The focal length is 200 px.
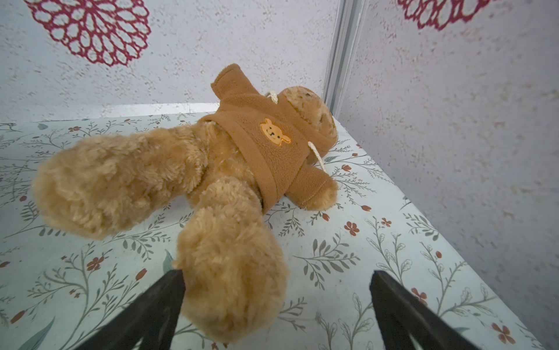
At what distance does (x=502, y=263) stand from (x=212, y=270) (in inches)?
12.55

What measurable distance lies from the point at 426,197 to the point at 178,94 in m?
0.51

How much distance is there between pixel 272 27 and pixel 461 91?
1.121ft

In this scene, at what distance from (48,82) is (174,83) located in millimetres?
214

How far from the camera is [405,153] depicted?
0.33 metres

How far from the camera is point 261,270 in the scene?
9.9cm

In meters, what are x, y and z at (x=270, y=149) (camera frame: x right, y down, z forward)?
(-0.007, -0.021, 0.202)

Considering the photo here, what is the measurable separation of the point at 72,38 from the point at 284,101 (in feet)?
1.31

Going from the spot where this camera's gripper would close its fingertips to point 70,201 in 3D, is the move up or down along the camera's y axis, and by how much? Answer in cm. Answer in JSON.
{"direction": "up", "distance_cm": 3.5}

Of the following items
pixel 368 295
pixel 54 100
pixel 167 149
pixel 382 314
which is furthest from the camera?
pixel 54 100

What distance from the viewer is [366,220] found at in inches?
9.32

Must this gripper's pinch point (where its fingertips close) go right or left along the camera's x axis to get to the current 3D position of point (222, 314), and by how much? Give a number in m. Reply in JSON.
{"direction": "left", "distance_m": 0.026}

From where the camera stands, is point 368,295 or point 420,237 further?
point 420,237

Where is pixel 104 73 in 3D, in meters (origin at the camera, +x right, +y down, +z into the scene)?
(-0.335, -0.177, 0.377)

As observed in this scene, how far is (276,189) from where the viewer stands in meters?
0.20

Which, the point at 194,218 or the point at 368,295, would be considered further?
the point at 368,295

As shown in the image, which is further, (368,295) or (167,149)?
(368,295)

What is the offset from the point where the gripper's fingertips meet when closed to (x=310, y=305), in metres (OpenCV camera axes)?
(0.029, 0.058, 0.075)

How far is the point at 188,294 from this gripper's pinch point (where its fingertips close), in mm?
47

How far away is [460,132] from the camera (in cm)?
24.8

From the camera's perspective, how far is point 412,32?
0.29 m

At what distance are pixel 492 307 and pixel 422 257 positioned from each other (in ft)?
0.19

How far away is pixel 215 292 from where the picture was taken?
0.10m

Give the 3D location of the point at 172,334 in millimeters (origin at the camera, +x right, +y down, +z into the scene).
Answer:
(-46, 66, 85)

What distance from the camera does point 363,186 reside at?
280 millimetres

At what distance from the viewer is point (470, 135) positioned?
0.24m

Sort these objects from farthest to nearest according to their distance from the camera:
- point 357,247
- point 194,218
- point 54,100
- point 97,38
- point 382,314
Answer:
1. point 54,100
2. point 97,38
3. point 357,247
4. point 194,218
5. point 382,314
